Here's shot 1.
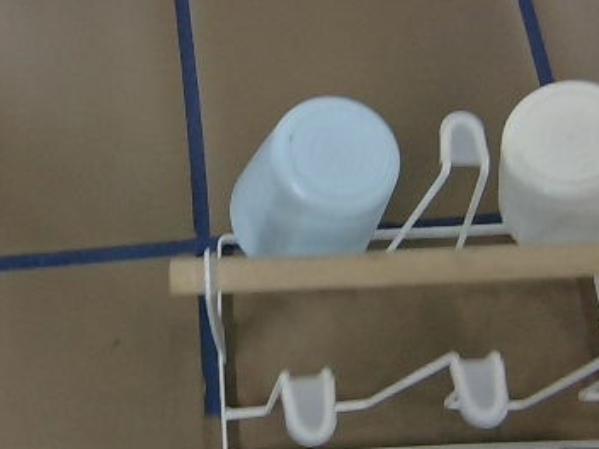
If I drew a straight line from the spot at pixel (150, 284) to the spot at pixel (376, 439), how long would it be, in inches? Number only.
6.3
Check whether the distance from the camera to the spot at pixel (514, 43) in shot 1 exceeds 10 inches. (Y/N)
Y
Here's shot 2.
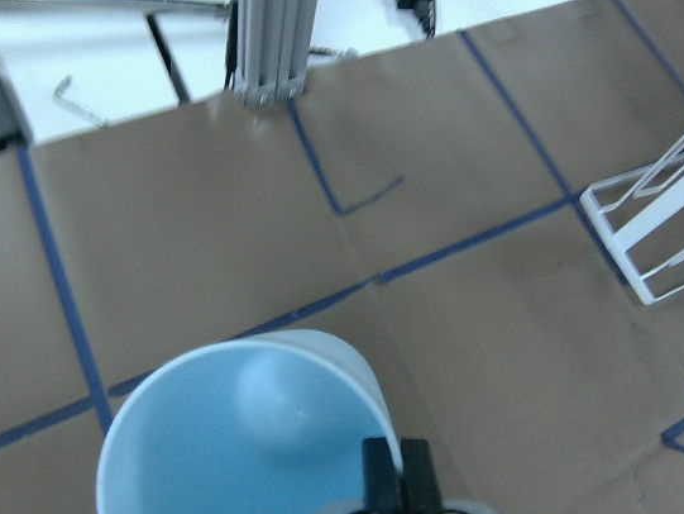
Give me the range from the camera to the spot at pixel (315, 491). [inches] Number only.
8.3
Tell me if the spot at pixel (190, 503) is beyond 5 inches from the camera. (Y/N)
Y
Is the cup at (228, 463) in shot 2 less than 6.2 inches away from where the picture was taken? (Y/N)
N
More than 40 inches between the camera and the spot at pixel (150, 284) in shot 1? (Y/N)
N
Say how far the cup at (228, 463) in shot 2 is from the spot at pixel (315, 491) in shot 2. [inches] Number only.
1.3
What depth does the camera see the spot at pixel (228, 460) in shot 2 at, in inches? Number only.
8.0
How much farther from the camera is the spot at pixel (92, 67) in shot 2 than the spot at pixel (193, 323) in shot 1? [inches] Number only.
7.9
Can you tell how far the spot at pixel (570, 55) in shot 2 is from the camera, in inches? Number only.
27.8
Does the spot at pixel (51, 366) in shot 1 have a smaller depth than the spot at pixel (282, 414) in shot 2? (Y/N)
N
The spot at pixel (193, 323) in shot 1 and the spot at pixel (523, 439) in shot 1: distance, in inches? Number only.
7.8
